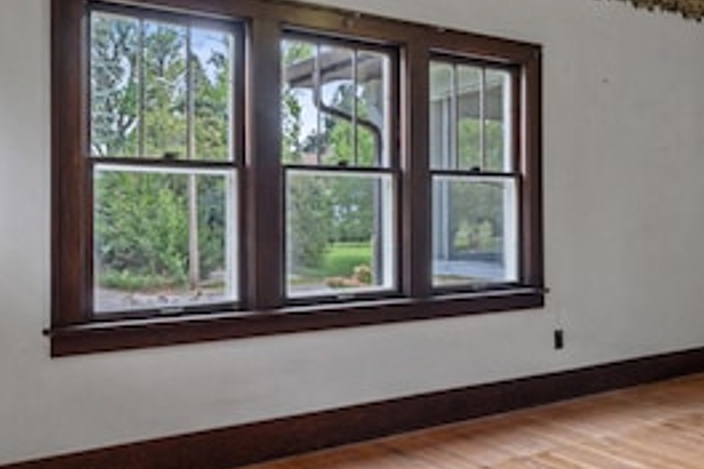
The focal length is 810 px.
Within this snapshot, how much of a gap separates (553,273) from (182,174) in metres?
2.40

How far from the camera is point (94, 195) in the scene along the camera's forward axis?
3.64 metres

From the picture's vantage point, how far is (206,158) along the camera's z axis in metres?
3.91

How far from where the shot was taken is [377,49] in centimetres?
444

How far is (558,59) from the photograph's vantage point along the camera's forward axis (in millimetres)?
5021

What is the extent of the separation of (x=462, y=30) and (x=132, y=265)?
224cm

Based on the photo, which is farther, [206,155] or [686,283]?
[686,283]

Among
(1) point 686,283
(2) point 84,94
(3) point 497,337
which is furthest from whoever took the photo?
(1) point 686,283

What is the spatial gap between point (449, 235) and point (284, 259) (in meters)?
1.09

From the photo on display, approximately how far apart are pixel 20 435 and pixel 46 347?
1.16ft

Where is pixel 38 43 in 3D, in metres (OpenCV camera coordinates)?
(-1.25, -0.78, 3.46)

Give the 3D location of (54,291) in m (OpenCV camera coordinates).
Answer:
(-1.19, 0.23, 3.50)

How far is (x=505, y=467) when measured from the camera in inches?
151

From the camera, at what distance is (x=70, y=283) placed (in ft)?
11.6

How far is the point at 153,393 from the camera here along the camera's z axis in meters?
3.74

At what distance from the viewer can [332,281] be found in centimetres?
432

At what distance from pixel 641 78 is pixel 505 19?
1302 millimetres

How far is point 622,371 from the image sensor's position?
17.6 ft

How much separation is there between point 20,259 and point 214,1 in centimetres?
142

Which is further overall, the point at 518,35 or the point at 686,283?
the point at 686,283

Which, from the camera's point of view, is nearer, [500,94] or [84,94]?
[84,94]

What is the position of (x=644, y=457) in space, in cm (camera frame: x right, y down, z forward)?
(146, 110, 393)

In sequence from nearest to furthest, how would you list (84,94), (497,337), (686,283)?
(84,94) → (497,337) → (686,283)
